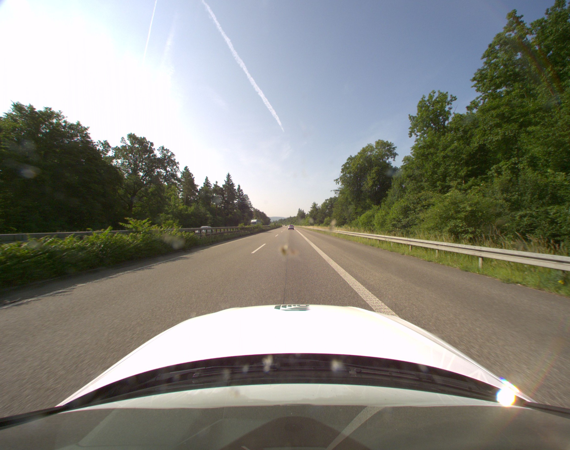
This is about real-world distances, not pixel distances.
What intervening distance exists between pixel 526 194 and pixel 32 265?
2701 cm

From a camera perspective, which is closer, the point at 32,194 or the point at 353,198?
the point at 32,194

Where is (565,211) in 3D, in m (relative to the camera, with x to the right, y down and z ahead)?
(16.88, -0.76, 13.04)

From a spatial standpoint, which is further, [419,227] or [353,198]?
[353,198]

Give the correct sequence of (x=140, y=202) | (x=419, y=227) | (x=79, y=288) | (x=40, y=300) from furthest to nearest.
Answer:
(x=140, y=202)
(x=419, y=227)
(x=79, y=288)
(x=40, y=300)

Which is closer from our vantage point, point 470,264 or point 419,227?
point 470,264

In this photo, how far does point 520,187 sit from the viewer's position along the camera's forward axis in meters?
16.2

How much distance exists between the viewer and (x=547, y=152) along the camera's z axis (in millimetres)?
24996

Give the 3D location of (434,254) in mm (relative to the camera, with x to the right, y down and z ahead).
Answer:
(5816, 1223, 8500)

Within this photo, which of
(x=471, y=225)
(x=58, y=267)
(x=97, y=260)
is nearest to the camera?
(x=58, y=267)

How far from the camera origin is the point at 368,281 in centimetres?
554

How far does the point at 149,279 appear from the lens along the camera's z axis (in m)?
6.10

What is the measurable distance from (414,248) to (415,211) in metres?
22.6

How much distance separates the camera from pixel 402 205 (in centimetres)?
3079

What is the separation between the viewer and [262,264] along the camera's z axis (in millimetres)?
8143

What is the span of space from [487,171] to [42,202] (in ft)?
188

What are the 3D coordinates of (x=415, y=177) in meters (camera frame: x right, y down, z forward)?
(18.88, -6.82, 31.89)

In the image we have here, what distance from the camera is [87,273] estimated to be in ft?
22.8

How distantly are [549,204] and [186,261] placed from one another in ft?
78.4

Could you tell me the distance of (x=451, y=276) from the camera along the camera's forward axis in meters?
5.92

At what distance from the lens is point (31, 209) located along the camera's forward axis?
31217 millimetres

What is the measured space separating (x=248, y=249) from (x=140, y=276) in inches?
288

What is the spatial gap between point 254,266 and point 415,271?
5283 millimetres
